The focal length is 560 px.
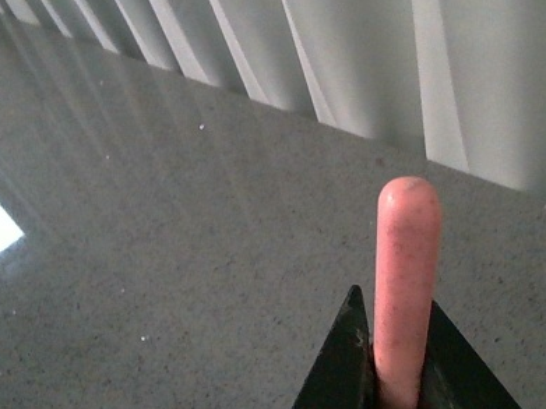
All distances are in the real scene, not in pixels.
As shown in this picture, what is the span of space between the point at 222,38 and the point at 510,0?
44.9cm

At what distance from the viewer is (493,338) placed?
406 millimetres

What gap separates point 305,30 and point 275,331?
0.296m

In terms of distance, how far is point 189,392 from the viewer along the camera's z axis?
45.4 centimetres

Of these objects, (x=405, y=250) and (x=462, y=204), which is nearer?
(x=405, y=250)

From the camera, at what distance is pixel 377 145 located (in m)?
0.617

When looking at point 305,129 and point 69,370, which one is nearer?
point 69,370

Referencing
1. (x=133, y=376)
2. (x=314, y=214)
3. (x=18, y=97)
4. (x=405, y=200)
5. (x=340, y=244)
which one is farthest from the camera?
(x=18, y=97)

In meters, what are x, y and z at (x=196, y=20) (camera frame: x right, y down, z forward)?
(-0.099, -0.241, 0.726)

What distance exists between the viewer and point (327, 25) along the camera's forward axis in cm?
53.7

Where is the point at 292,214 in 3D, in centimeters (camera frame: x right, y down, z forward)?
(2.1, 1.0, 57.6)

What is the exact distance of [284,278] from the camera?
0.514 m

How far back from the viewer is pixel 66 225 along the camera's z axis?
2.231ft

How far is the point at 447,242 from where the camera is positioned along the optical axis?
0.486 m

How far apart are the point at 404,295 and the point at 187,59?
2.578 feet

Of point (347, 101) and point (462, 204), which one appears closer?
point (462, 204)

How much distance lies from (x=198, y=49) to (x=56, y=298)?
1.223 ft

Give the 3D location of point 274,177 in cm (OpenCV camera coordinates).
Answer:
(0.3, -3.0, 62.9)

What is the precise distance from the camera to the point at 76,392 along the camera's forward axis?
0.489m

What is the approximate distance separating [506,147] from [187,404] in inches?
13.69

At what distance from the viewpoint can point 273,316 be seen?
485 mm

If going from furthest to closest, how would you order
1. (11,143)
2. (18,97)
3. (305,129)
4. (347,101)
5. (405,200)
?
1. (18,97)
2. (11,143)
3. (305,129)
4. (347,101)
5. (405,200)
